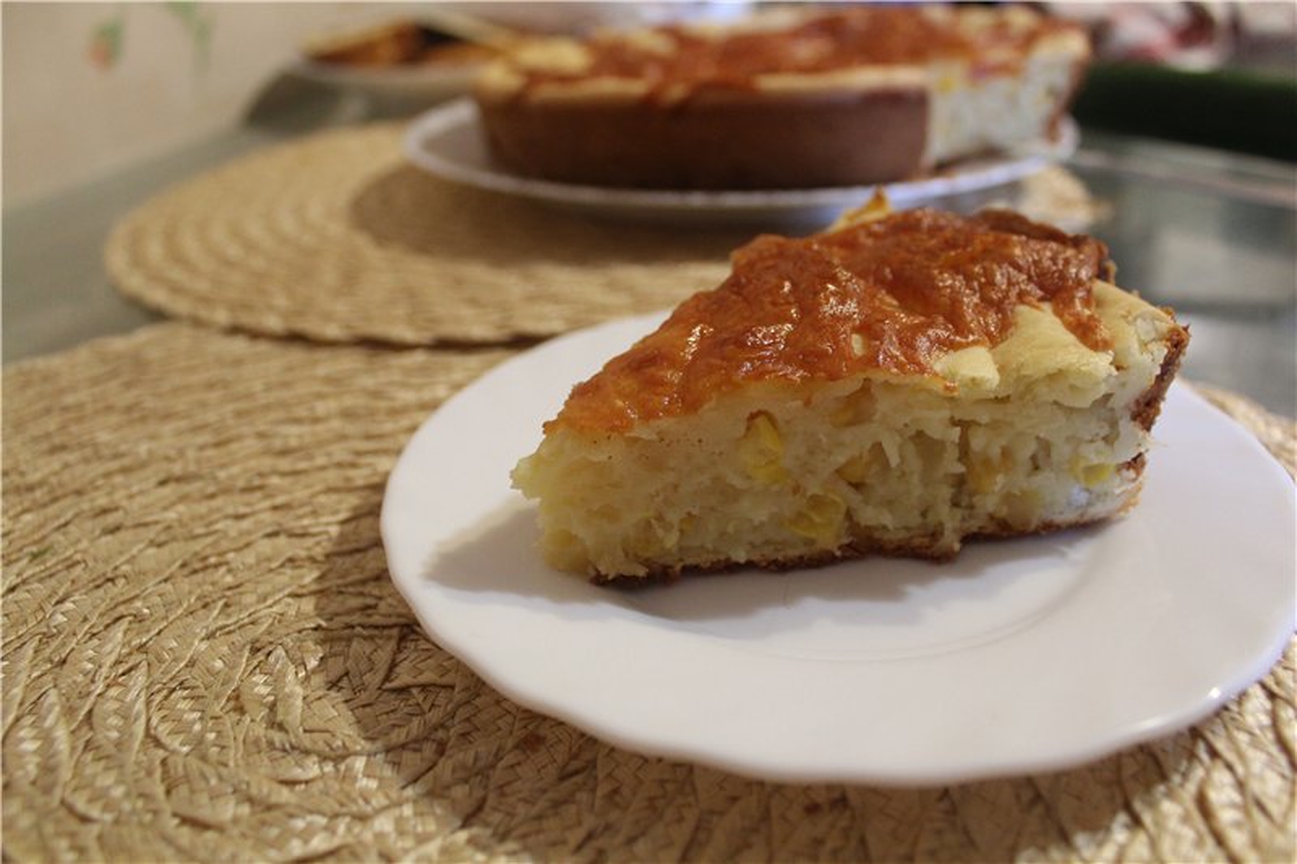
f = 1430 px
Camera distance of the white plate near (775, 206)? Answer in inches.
18.2 inches
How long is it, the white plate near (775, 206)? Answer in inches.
8.9 inches
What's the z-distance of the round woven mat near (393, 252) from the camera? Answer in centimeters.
48.8 centimeters
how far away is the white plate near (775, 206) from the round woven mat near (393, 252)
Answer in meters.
0.132 meters
